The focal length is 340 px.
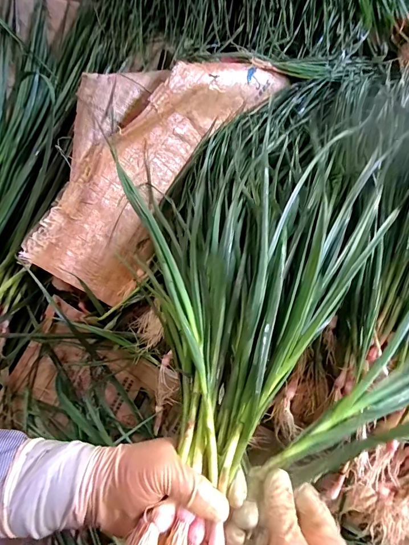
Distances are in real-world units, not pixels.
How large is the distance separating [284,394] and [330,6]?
67.9 cm

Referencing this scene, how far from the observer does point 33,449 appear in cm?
26.1

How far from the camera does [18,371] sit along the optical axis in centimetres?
50.3

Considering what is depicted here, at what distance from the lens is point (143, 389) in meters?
0.485

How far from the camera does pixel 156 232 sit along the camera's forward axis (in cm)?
39.7

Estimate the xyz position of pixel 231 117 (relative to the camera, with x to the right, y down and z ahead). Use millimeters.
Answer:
(47, -267, 581)

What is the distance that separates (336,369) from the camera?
0.399 meters

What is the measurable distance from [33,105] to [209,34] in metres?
0.320

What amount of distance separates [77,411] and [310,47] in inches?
29.33

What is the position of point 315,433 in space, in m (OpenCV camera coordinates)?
(0.097, 0.140, 0.293)

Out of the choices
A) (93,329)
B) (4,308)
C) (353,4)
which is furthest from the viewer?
(353,4)

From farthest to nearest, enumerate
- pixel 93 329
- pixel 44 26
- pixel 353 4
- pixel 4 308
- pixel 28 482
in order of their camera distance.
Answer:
pixel 353 4 > pixel 44 26 > pixel 4 308 > pixel 93 329 > pixel 28 482

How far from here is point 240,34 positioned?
58.9cm

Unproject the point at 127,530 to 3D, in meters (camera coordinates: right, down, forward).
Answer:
(-0.056, 0.189, 0.247)

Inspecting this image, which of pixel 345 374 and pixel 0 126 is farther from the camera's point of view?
pixel 0 126

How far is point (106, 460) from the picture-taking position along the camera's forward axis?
261mm

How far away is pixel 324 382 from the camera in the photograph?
1.330ft

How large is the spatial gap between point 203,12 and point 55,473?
64.0cm

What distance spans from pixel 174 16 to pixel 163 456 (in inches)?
24.65

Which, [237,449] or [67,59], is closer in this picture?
[237,449]

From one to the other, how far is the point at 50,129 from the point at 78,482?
49.3cm

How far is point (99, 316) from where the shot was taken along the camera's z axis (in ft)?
1.570

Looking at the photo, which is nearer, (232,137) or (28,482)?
(28,482)
